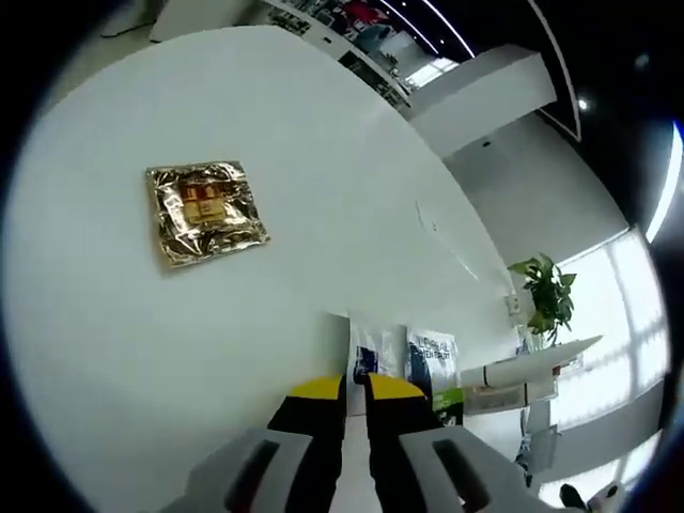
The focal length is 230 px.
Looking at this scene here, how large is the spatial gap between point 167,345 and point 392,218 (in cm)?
23.9

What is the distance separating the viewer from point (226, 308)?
9.4 cm

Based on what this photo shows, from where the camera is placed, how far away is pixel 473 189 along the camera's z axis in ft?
8.278

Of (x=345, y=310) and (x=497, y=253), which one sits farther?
(x=497, y=253)

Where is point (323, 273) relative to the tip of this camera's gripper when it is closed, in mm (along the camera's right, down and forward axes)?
(-16, -49, 22)

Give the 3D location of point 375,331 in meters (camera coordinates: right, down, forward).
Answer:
(0.017, 0.045, 0.162)

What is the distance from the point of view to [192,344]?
0.250 ft

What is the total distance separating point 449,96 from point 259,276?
8.315ft

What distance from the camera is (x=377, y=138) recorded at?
33.8 cm

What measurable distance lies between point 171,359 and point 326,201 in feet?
0.506

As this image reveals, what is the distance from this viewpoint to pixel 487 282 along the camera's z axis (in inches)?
22.52

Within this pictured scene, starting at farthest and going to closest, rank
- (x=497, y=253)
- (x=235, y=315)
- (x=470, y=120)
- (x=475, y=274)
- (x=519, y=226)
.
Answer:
1. (x=519, y=226)
2. (x=470, y=120)
3. (x=497, y=253)
4. (x=475, y=274)
5. (x=235, y=315)

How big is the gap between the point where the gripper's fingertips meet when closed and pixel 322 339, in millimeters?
18

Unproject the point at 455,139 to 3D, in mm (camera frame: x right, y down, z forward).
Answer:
(1178, -1488, 2052)

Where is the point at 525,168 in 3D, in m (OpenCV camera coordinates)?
(2.214, -1.307, 2.026)

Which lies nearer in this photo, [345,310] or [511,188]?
[345,310]

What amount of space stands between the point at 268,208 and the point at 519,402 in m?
0.294

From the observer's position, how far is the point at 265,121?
15.8 cm

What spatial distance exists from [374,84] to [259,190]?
10.115 ft

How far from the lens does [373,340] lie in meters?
0.157

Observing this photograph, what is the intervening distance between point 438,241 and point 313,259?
26.1 centimetres

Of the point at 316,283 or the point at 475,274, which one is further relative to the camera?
the point at 475,274

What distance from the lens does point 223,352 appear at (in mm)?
85

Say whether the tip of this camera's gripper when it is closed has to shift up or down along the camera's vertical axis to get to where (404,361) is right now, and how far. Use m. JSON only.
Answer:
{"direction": "down", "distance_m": 0.024}

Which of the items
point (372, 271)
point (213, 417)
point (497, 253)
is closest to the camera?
point (213, 417)

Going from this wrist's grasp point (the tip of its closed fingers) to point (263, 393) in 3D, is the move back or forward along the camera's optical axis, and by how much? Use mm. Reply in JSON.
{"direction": "back", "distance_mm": 34}

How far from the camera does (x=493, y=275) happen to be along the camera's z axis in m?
0.713
